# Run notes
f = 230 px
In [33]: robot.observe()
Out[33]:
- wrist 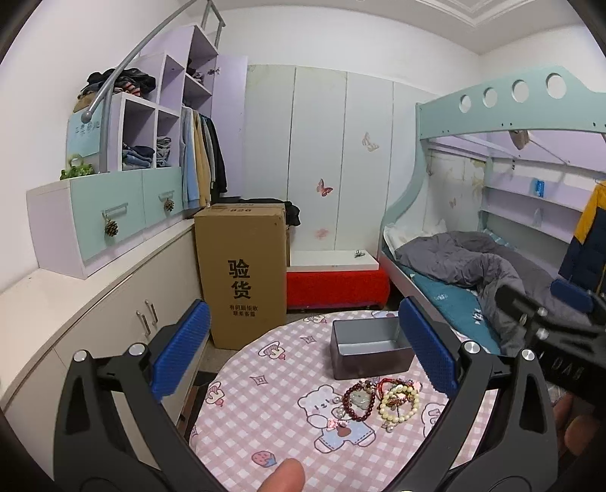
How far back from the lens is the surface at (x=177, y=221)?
1085 mm.

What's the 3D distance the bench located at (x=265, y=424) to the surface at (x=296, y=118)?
1748 mm.

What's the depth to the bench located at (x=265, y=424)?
252 mm.

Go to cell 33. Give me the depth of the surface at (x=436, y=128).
1386 mm.

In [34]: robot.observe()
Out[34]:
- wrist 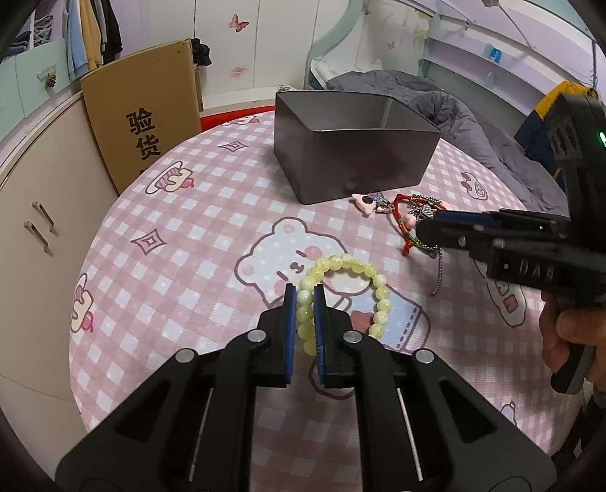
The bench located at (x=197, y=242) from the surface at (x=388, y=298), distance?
140 mm.

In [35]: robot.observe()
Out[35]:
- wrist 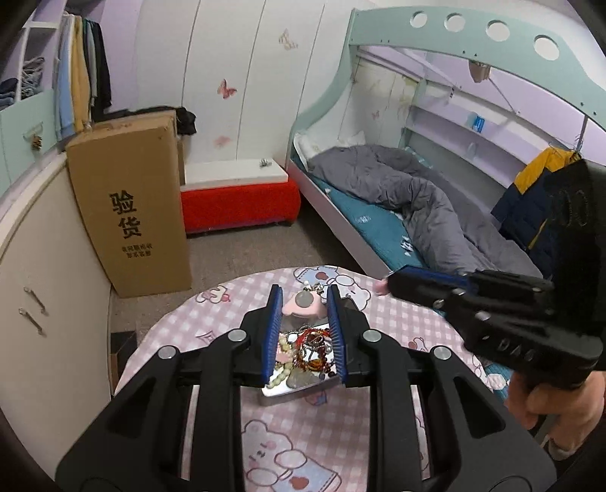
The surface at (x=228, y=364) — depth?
64 mm.

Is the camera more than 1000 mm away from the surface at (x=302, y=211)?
Yes.

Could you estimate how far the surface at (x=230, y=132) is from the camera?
1383 mm.

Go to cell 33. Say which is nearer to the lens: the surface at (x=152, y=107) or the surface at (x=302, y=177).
The surface at (x=152, y=107).

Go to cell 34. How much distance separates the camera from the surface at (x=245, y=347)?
71 mm.

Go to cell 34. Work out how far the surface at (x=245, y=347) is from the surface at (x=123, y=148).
998 mm.

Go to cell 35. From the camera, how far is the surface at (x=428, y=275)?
144 mm.

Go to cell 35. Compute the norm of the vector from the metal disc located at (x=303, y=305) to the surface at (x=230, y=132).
1521 mm.

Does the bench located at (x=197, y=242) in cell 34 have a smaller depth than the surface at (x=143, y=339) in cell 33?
Yes.

